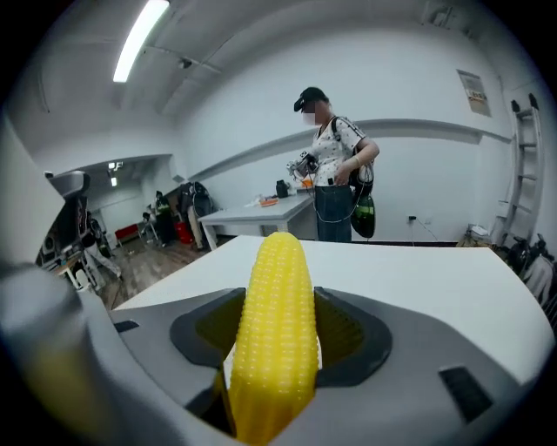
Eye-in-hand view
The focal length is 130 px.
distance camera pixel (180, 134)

230.0 cm from the camera.

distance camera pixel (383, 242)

146.4 cm from the camera.

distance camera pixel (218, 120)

178.3 cm from the camera.

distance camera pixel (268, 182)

191.0 cm from the camera.

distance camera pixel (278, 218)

84.7 cm from the camera.

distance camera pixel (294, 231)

198.1 cm from the camera.

